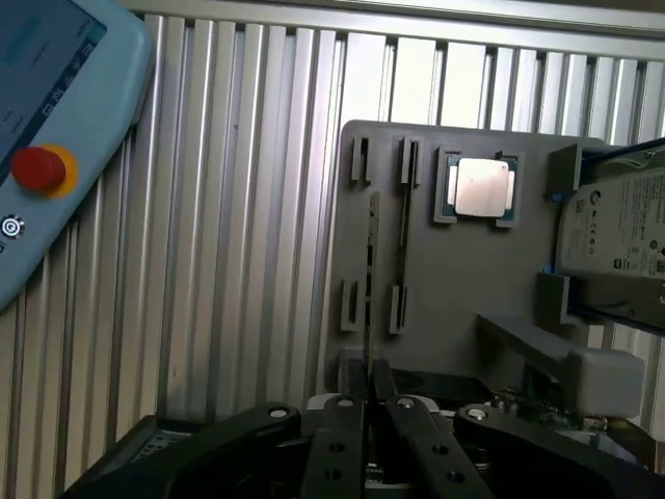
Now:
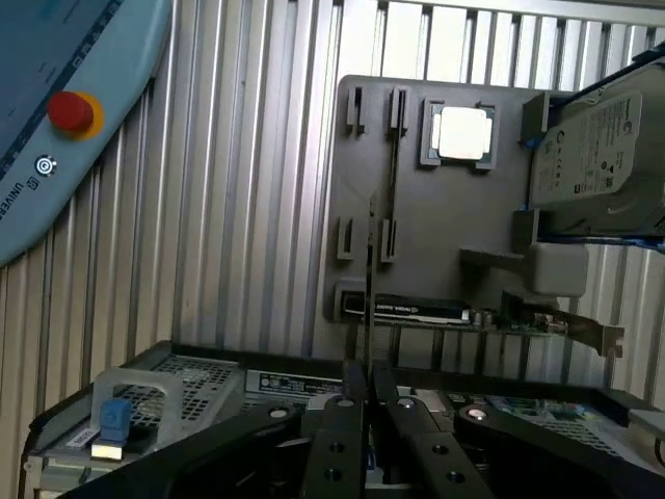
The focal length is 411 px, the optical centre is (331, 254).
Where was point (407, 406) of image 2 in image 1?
on the gripper
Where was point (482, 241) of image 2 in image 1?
[502, 305]
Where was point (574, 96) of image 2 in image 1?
[612, 152]
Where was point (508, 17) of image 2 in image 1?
[532, 54]
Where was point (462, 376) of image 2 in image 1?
hidden
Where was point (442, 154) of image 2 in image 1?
[458, 211]
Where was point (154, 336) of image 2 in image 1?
[137, 407]
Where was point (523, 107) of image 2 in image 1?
[549, 156]
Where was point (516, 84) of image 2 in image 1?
[541, 129]
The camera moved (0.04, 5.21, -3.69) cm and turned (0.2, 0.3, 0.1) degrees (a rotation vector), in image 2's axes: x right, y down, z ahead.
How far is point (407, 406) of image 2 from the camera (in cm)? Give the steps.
Match in image 1: it moves with the camera, so can't triangulate
Depth by eye ≈ 10.8 cm
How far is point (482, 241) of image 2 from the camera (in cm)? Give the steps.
Match in image 1: (502, 305)
Lens distortion: small
Without the rotation = (502, 305) rotated by (-0.2, -0.3, -0.1) degrees = (500, 306)
Shift in y = 306 - 241 = 65 px
Pixels from centre = 306 - 254 = 52 px
Depth = (focal length × move down - pixels from centre × move ahead) / shift = (411 × 5.21 - 52 × (-3.69)) / 65 = (2141.31 - (-191.88)) / 65 = 2333.19 / 65 = 35.9 cm
